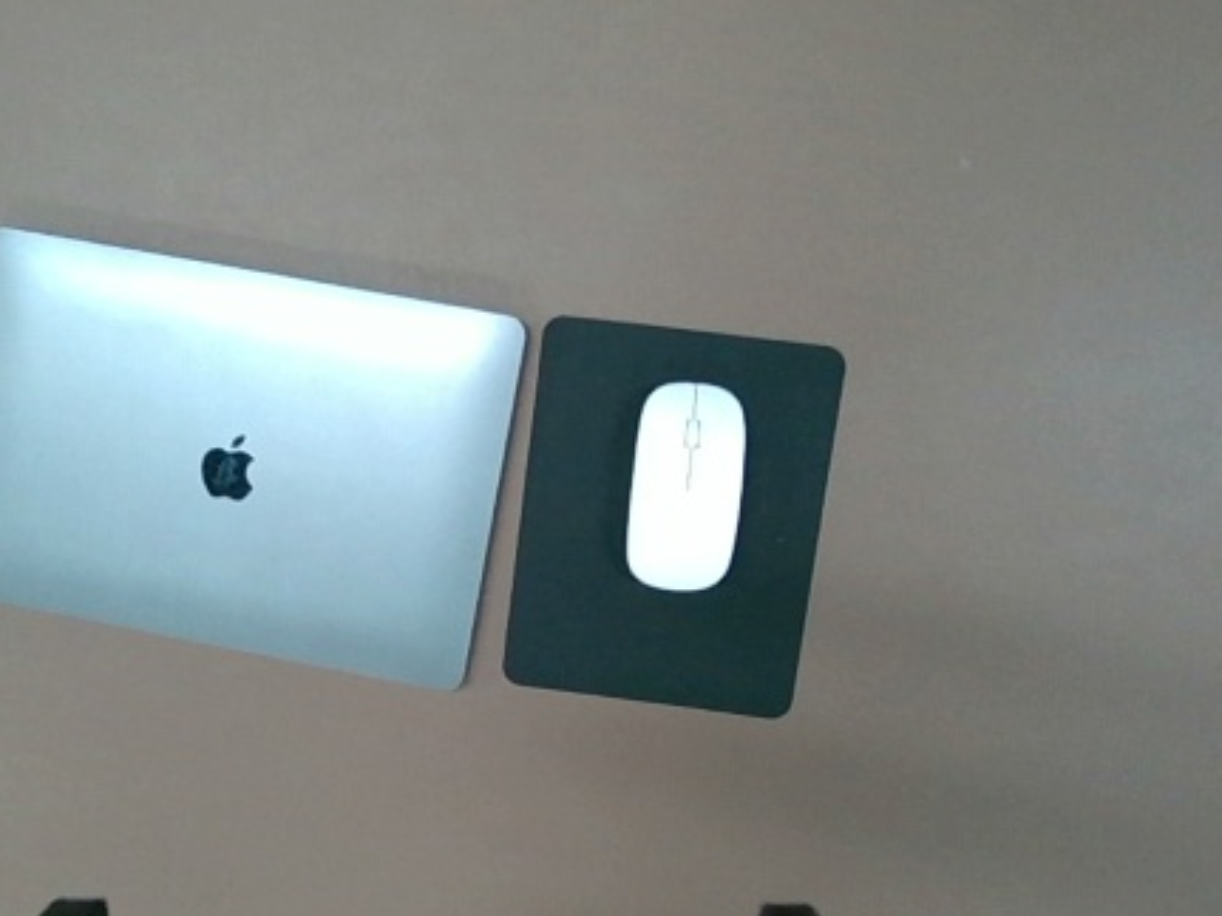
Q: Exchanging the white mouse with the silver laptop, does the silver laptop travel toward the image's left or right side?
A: right
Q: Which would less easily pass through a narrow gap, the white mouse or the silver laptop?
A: the silver laptop
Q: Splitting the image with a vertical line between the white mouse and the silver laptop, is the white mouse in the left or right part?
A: right
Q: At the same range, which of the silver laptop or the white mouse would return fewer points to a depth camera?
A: the white mouse
